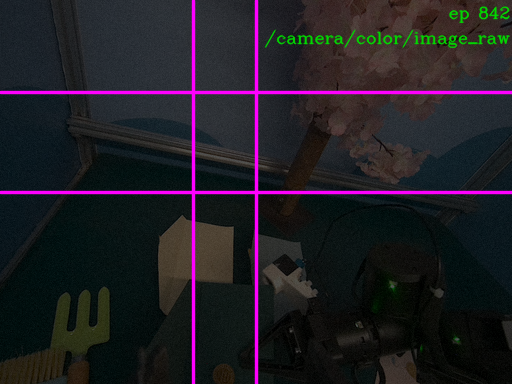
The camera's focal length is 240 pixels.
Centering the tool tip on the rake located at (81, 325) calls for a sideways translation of 22.3 cm to the left.
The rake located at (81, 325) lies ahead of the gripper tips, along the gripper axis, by 17.4 cm.
